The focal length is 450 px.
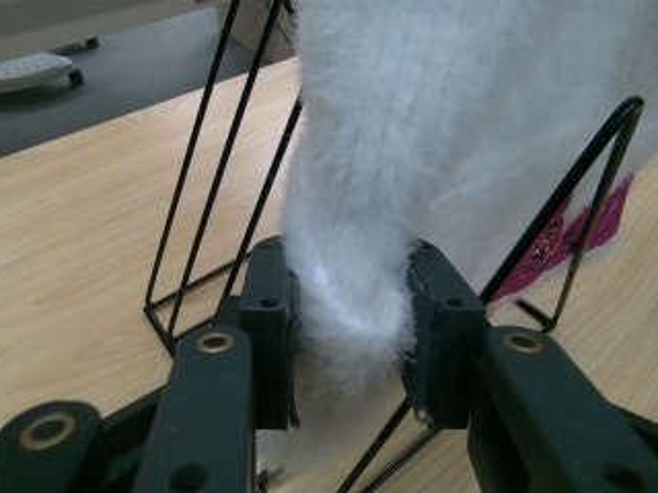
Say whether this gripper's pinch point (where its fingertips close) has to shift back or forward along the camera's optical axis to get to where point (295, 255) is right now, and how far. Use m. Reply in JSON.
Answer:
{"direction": "back", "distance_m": 0.021}

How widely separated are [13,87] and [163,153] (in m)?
1.517

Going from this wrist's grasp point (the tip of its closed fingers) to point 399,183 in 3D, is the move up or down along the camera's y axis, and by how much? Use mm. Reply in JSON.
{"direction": "up", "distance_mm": 20}

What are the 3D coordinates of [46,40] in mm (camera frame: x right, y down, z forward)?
(-754, -551, 1126)

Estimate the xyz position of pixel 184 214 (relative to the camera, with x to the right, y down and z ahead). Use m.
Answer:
(-0.110, -0.024, 0.329)

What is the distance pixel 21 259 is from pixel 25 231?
0.030m

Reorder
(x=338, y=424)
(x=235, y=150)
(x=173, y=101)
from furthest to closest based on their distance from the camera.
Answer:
(x=173, y=101) → (x=235, y=150) → (x=338, y=424)

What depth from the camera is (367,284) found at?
91mm

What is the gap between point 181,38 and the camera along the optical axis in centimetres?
190.4

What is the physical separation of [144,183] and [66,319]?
13.2 centimetres

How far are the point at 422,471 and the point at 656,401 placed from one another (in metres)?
0.134

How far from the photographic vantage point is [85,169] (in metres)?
0.361

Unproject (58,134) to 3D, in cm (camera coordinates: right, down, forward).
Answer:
(-89.2, -36.9, 139.8)

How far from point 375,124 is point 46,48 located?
55.02 inches

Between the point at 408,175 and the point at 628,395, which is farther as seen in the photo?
the point at 628,395

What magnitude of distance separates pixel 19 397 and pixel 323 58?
251 mm

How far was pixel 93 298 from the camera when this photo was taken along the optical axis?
27.4 cm

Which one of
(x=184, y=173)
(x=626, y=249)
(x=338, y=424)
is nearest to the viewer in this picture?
(x=338, y=424)

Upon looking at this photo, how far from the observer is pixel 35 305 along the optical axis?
0.880 feet

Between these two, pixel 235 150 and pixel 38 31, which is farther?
pixel 38 31

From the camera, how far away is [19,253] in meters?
0.296

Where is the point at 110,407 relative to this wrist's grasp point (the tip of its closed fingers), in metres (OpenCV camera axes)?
(-0.117, 0.078, 0.114)

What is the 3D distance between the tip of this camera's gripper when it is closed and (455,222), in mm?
37

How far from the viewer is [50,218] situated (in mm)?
321

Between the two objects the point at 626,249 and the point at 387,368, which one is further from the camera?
the point at 626,249

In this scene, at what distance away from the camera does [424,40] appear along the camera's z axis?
7.9cm

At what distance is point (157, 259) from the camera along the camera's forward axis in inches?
9.84
